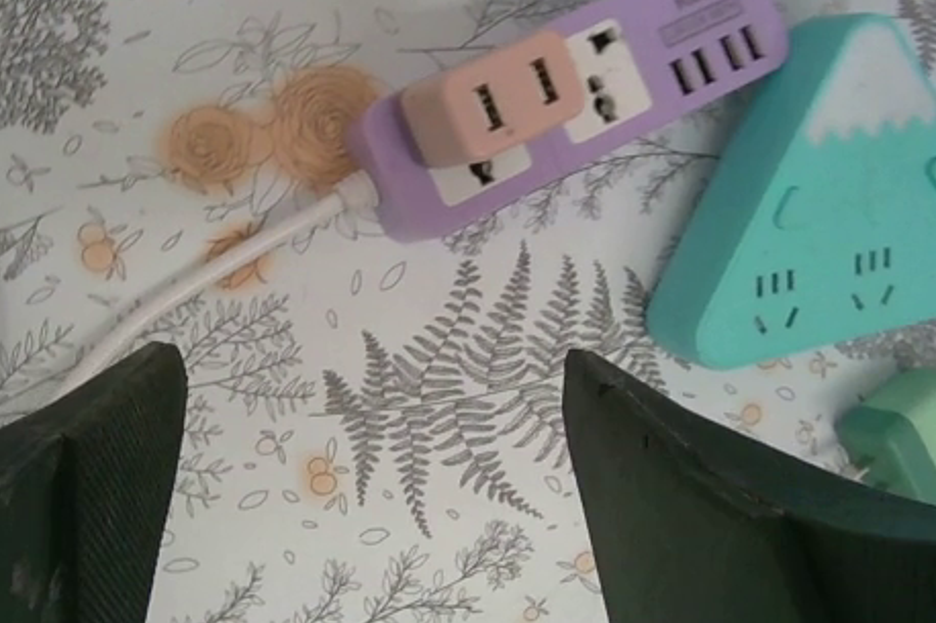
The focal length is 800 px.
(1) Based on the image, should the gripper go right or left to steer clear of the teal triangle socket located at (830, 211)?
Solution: left
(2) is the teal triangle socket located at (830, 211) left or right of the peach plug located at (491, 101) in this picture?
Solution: right
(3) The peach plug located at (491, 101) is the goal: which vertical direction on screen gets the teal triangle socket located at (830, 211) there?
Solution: up
